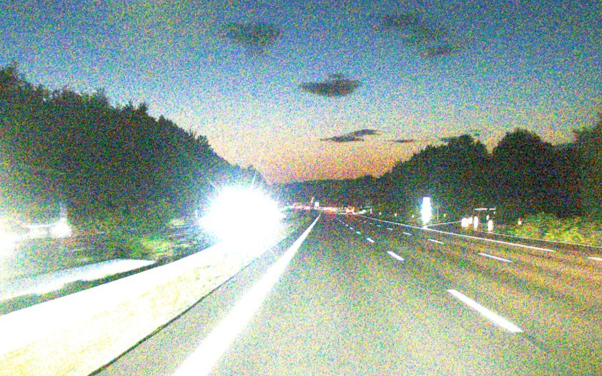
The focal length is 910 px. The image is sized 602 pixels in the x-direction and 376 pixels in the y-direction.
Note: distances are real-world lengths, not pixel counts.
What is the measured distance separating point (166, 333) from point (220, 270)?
11.7 m

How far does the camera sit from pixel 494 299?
16583 millimetres

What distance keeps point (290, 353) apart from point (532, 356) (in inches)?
106

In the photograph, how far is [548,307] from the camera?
50.2 feet

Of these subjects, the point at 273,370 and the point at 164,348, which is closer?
the point at 273,370

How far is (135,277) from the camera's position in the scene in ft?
45.0

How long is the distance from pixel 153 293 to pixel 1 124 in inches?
2688

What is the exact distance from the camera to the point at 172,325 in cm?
1325

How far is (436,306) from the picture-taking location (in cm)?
1536

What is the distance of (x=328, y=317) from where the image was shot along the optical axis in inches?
538

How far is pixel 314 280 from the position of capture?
21.0 metres

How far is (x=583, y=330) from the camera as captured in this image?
39.7ft

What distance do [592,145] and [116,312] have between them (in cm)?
5184

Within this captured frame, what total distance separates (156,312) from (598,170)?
5148 cm

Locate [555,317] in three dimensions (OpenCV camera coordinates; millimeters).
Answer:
(3916, 1912, 13773)

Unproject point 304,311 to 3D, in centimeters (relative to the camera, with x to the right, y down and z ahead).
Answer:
(5, 189, 1457)

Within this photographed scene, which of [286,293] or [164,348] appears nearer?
[164,348]

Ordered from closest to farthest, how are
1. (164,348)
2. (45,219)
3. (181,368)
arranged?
(181,368) → (164,348) → (45,219)

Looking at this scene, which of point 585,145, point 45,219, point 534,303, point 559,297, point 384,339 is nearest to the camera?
point 384,339

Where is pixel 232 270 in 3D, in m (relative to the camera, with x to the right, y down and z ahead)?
(-1.85, 2.12, 24.59)

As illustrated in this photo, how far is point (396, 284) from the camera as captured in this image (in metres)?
20.1

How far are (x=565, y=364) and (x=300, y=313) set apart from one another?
5521mm

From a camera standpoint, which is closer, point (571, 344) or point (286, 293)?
point (571, 344)
